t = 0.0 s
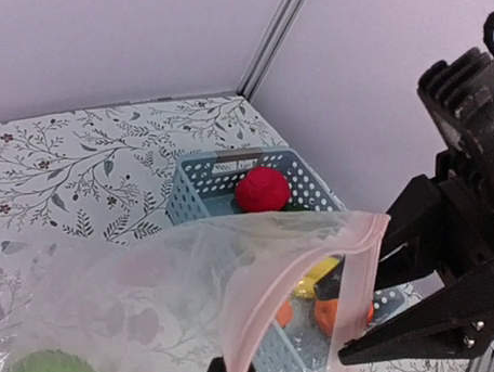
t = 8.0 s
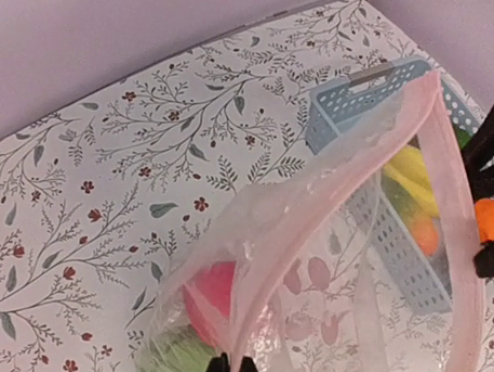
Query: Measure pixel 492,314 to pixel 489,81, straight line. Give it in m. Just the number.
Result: 0.409
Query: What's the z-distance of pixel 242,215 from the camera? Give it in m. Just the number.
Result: 0.412
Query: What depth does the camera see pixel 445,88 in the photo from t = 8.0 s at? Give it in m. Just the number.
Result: 0.449
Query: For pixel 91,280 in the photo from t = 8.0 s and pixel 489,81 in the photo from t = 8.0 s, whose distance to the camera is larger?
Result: pixel 489,81 in the photo from t = 8.0 s
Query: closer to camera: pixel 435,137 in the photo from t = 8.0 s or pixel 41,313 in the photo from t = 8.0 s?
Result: pixel 435,137 in the photo from t = 8.0 s
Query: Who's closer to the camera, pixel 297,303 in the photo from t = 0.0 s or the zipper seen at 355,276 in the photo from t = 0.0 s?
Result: zipper seen at 355,276 in the photo from t = 0.0 s
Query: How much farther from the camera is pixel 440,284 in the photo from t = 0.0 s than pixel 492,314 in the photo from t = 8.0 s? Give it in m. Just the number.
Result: 0.200
